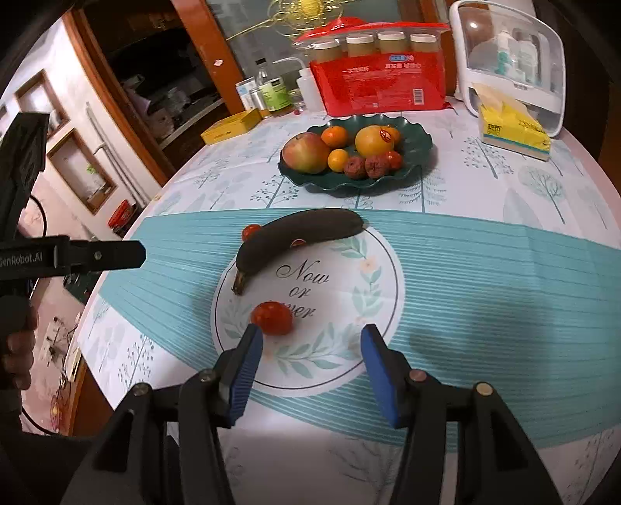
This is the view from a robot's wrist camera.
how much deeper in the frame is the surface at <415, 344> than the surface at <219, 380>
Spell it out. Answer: four inches
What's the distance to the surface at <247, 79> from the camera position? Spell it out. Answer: twenty-three inches
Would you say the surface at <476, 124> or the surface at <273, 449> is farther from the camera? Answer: the surface at <476, 124>
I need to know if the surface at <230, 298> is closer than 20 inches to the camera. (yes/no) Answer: yes
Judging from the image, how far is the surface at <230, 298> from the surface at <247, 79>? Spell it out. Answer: thirty inches
